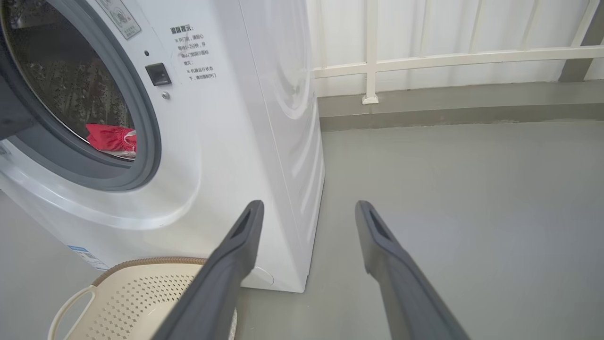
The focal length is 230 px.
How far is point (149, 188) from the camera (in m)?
0.351
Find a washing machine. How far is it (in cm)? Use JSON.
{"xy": [181, 71], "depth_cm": 20.7}
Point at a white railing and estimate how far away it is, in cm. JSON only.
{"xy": [445, 59], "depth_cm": 82.3}
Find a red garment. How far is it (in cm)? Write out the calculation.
Location: (110, 138)
Edge pixels: (109, 151), (112, 125)
Size in pixels = √((112 - 109)² + (151 - 125)²) = 26 px
Actual size ≈ 4.5 cm
Distance from the camera = focal length · actual size / size in pixels = 230 · 4.5 / 26 = 39.8 cm
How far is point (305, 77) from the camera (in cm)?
42.5
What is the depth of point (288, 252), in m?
0.354
